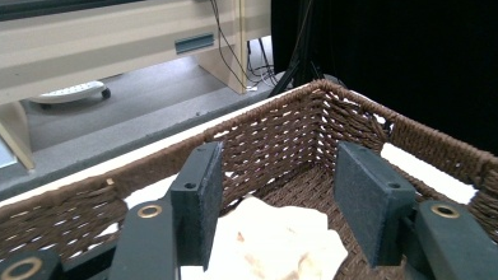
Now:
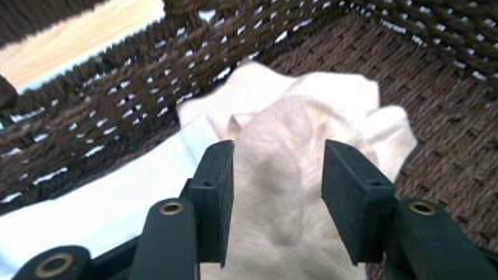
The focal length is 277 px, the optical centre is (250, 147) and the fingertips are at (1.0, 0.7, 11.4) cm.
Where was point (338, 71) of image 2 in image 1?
[304, 205]
